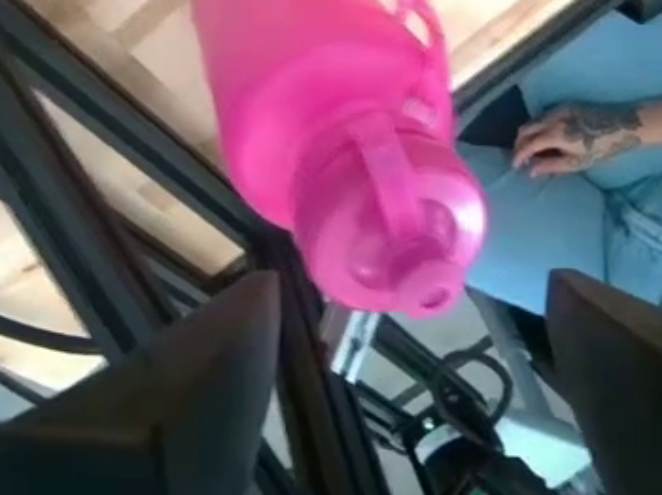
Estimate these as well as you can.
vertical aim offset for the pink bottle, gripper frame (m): 0.025 up
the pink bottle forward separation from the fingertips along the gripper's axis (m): 0.075
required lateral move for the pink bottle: left
